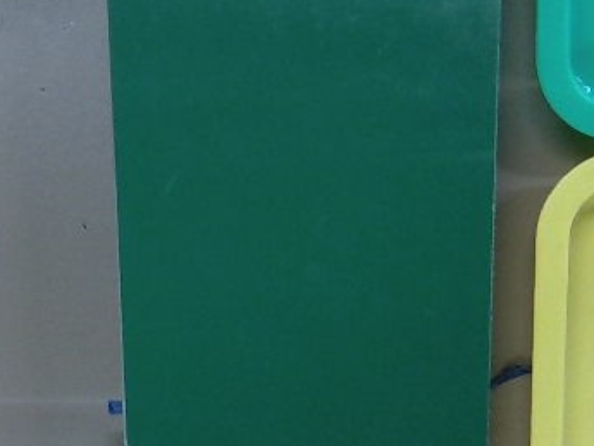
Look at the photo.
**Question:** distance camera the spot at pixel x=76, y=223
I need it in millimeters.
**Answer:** Approx. 384 mm

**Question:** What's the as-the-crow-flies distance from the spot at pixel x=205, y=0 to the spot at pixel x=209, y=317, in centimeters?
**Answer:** Approx. 12.2 cm

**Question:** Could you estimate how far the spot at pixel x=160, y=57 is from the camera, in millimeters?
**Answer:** Approx. 308 mm

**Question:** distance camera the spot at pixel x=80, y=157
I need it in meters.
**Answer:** Approx. 0.382 m

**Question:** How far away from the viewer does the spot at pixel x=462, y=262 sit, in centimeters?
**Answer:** Approx. 31.8 cm

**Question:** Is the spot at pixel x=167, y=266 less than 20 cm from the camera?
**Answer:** No

